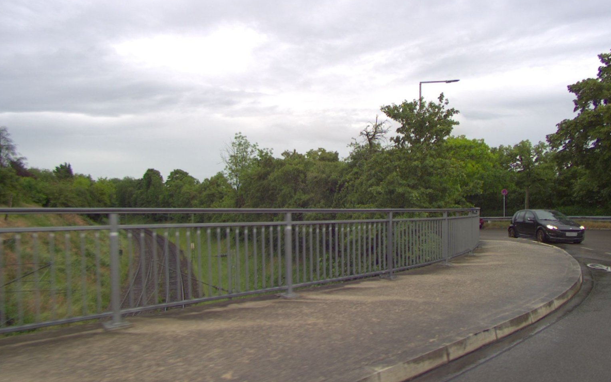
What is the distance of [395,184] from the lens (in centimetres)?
1511

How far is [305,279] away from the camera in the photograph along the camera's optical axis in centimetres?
2638

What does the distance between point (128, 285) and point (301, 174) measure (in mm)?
28304

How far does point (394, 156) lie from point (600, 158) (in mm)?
18405

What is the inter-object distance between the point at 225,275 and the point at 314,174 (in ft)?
79.3

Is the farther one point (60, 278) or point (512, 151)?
point (60, 278)

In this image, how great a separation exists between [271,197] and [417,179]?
2771 cm

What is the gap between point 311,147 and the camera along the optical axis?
67.9m

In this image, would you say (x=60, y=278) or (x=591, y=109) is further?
(x=60, y=278)

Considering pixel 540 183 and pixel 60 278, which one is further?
pixel 60 278

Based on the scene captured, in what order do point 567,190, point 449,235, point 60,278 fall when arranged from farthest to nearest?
point 60,278 → point 567,190 → point 449,235

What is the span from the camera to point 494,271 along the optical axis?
7820mm

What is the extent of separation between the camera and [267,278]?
105 ft

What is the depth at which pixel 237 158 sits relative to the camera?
53.1 meters

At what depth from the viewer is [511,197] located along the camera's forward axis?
38.5m

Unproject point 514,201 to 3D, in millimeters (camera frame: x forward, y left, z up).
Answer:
(37502, -19526, -943)

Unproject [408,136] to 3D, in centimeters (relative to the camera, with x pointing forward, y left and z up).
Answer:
(1696, -434, 222)

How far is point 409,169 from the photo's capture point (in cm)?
1589

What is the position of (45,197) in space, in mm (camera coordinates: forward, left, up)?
(62360, 41404, -967)

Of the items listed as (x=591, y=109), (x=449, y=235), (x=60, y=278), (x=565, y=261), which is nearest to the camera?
(x=449, y=235)

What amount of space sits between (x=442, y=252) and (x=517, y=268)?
1510mm

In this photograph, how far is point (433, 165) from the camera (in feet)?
53.7

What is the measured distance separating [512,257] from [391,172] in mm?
6447
